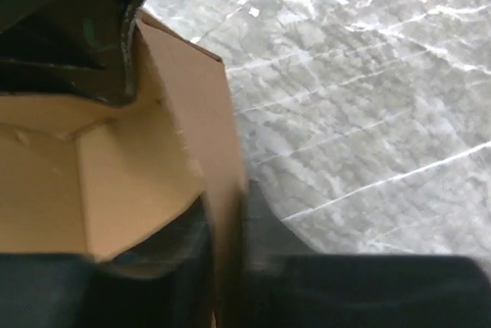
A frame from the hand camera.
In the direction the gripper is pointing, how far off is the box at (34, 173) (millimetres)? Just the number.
27
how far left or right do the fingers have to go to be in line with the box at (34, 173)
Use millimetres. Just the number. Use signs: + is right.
-100
